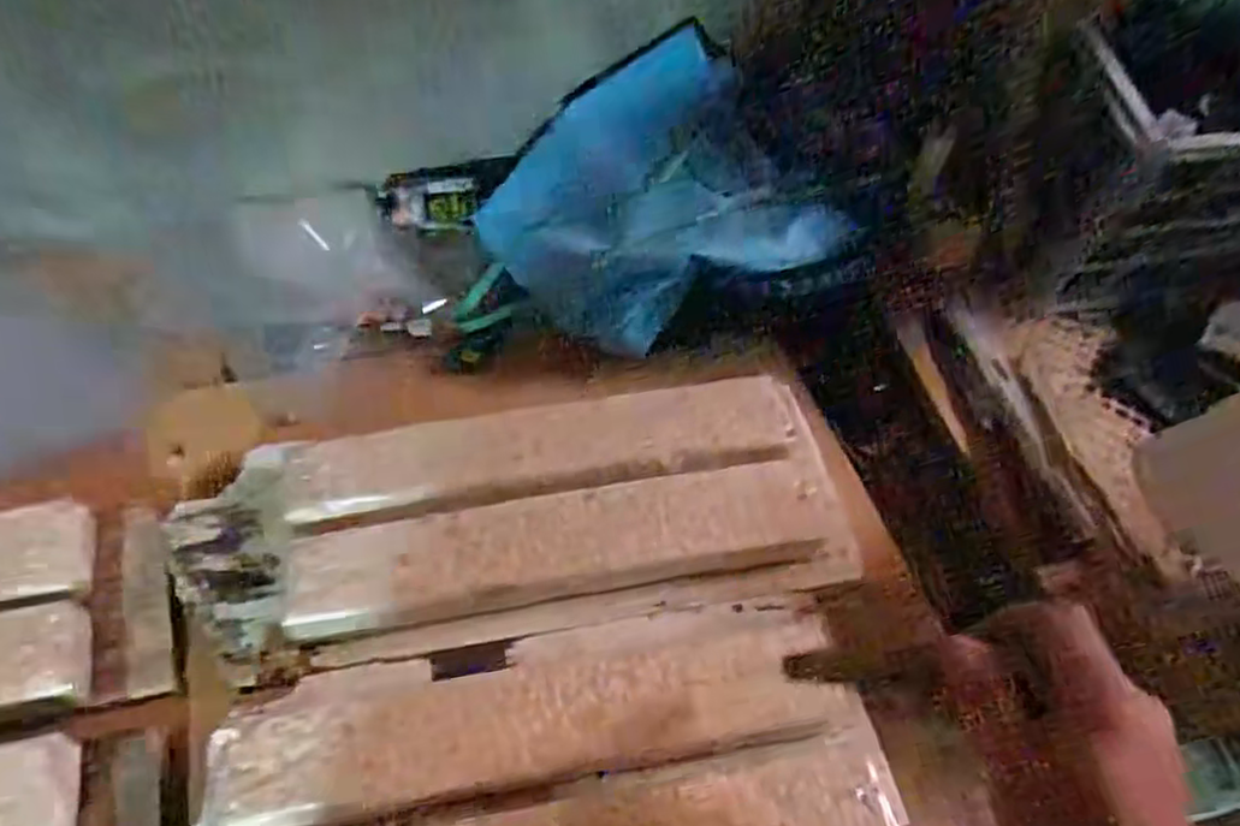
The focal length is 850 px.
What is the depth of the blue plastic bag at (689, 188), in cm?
72.0
